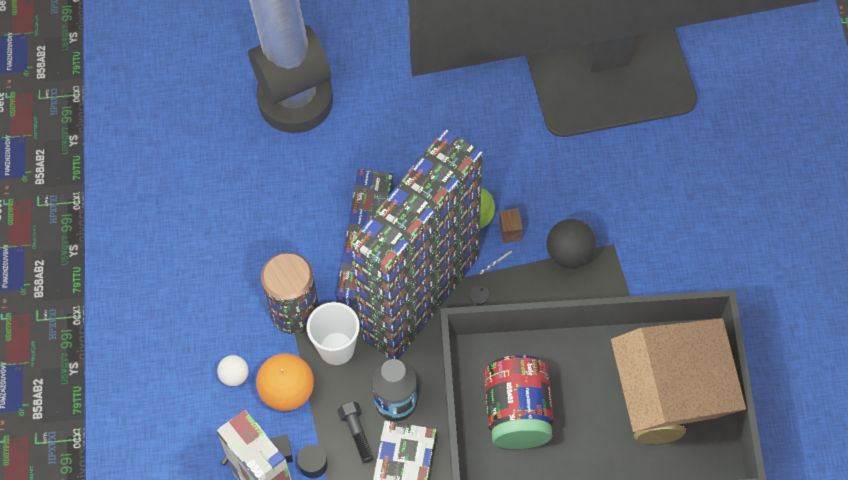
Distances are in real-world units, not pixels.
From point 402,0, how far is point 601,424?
0.708 metres

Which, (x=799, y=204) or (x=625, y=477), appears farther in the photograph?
(x=799, y=204)

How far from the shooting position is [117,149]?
224.8 centimetres

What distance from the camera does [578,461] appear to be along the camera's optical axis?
2036mm

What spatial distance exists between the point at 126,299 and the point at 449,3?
23.08 inches

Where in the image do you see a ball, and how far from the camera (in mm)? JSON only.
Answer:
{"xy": [232, 370], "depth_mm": 2059}

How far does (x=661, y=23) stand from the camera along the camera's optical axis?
218.3 centimetres

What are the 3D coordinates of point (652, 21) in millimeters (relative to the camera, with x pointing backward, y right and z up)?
(-2173, 310, 297)

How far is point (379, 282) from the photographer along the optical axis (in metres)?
1.894

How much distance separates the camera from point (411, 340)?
6.907 ft

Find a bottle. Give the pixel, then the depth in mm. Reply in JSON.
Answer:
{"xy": [395, 390], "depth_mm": 1989}

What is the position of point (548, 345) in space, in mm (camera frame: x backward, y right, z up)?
(-2106, 164, -139)

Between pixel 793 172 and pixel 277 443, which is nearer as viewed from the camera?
pixel 277 443

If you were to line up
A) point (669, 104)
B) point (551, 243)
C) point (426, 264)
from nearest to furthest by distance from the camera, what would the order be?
point (426, 264) < point (551, 243) < point (669, 104)

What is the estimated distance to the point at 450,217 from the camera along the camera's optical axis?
1938mm

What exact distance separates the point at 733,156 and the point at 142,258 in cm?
82.8

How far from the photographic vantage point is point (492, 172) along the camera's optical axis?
2.224m

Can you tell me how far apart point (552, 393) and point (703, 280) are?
0.864ft

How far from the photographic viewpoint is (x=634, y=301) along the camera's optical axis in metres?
2.054
